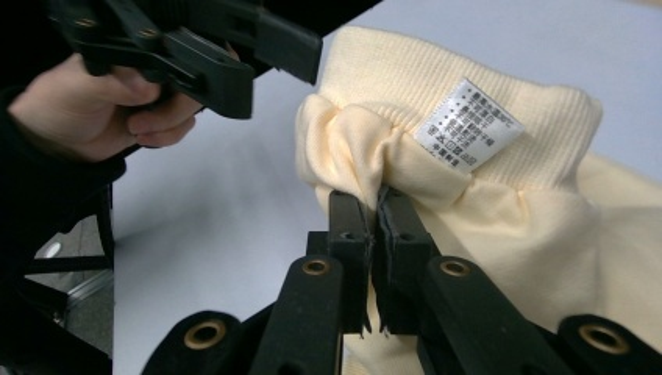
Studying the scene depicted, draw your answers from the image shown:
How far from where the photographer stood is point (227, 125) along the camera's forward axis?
1.291 feet

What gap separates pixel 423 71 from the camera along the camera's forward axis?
0.09 m

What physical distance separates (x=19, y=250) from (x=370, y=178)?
29.5 cm

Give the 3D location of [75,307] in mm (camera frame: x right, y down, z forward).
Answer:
(-963, 453, 1272)

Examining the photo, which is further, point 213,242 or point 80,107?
point 213,242

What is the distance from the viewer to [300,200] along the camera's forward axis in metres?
0.28

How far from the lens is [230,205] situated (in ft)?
1.02

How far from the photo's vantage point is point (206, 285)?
26.8 cm

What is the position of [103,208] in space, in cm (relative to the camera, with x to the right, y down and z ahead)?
(-25.8, 2.4, 38.3)

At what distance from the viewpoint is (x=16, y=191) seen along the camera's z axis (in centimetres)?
21.6

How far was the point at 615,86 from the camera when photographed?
240mm

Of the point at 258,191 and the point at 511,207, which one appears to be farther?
the point at 258,191

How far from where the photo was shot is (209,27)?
191mm

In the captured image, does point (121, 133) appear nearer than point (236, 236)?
Yes

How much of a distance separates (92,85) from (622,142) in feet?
1.03

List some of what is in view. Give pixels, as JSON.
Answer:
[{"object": "sewn-in care label", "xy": [467, 127]}]

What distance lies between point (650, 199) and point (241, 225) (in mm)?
276

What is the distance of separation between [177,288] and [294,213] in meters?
0.11
